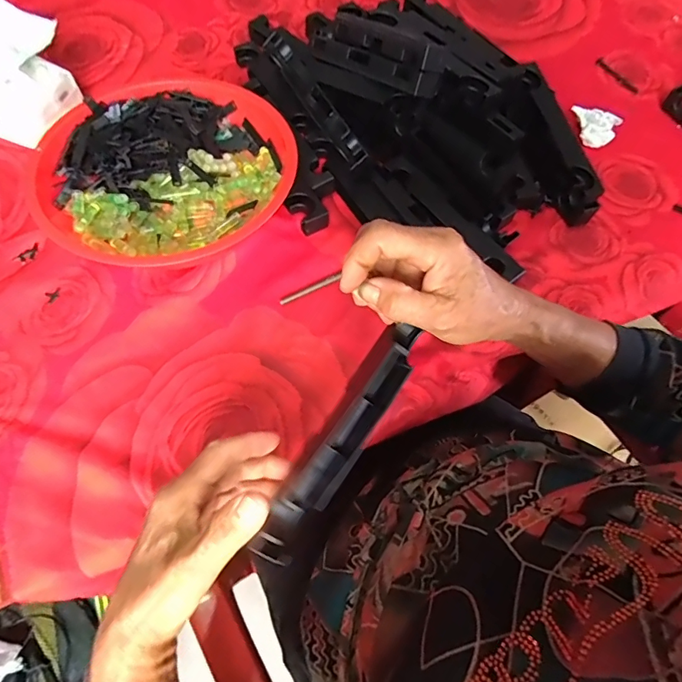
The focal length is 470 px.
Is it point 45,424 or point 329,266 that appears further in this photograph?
point 329,266

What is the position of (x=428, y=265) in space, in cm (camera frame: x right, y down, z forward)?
(5.2, -4.5, 27.8)

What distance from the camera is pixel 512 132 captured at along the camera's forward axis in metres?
0.541

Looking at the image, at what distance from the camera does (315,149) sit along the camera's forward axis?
561mm

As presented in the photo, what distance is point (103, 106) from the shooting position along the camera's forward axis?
0.491 metres

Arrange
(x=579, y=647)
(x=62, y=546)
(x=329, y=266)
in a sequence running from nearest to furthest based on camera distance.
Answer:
(x=579, y=647)
(x=62, y=546)
(x=329, y=266)

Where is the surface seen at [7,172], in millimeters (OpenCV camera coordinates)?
(-386, -195, 542)

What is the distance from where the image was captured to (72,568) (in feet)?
1.185

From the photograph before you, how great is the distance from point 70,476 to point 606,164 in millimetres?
690

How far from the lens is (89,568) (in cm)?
36.2

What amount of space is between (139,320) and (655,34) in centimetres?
87.9

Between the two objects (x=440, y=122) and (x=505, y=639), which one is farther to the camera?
(x=440, y=122)

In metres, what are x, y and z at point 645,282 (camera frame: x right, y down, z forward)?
(0.342, -0.066, 0.526)

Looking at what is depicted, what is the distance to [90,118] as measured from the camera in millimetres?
476

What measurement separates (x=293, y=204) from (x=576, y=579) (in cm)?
43.3

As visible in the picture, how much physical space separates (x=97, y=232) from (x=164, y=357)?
139 millimetres

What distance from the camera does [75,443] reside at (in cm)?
40.0

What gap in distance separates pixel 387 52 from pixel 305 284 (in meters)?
0.277

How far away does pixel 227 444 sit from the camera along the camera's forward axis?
0.294 meters

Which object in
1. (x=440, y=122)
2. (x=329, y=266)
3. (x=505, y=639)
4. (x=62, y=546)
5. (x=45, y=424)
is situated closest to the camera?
(x=505, y=639)

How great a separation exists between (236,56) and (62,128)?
276mm

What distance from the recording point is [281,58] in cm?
54.7

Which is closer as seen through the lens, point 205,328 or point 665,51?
point 205,328
